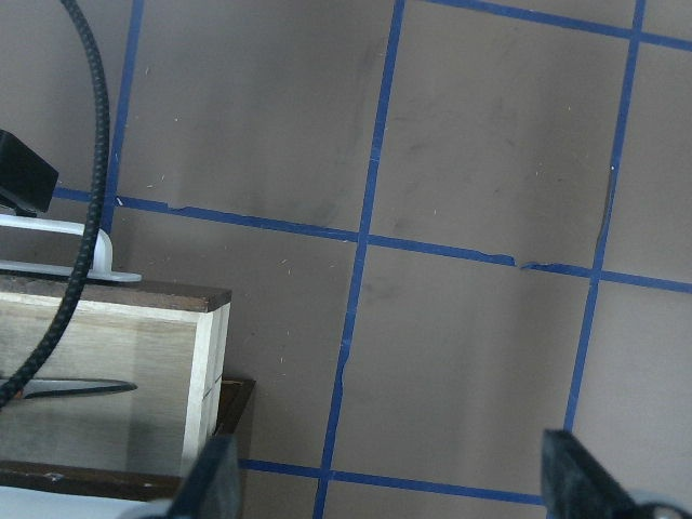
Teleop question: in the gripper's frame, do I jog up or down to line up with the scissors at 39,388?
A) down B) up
A
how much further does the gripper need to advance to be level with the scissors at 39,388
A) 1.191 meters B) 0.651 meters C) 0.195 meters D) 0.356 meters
C
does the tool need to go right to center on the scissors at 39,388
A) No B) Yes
A
